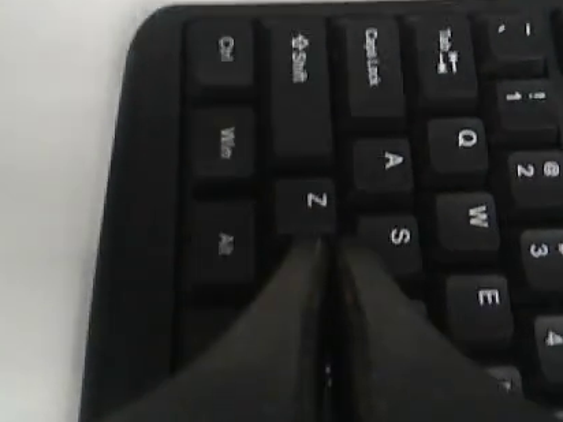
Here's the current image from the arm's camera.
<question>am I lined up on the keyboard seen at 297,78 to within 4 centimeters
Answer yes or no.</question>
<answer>Yes</answer>
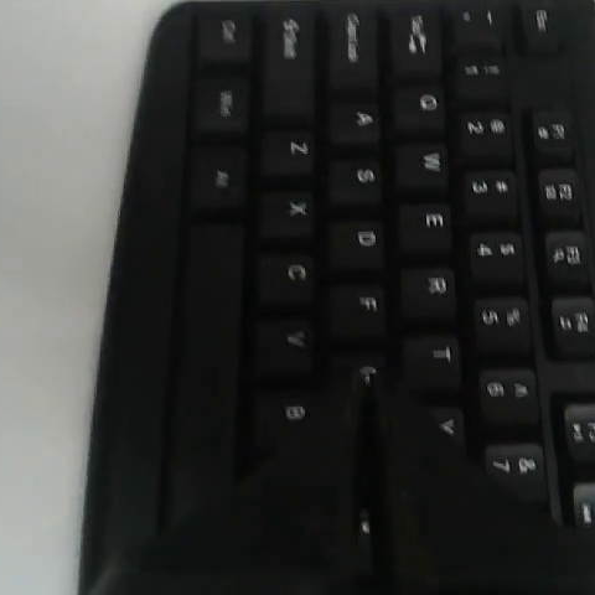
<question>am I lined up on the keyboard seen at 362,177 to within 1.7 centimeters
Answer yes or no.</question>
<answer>No</answer>
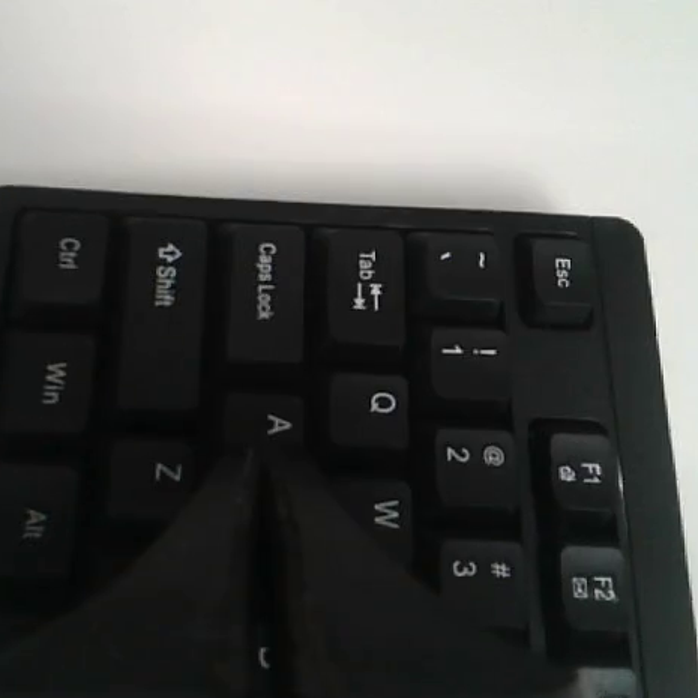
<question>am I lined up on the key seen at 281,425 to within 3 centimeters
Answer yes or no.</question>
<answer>Yes</answer>
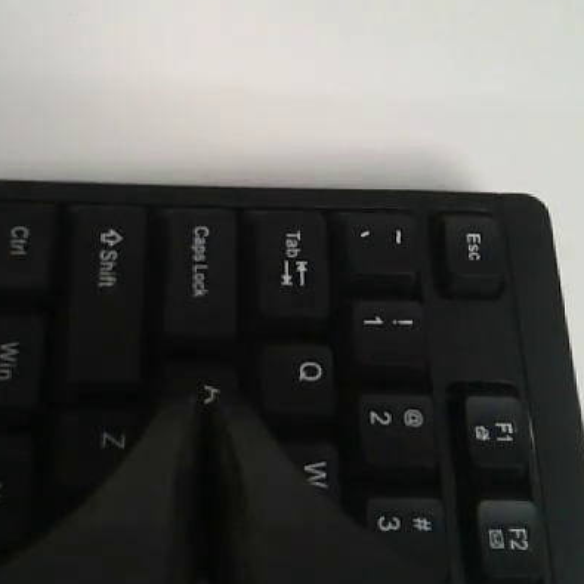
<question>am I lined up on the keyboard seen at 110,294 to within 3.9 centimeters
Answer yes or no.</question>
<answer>Yes</answer>
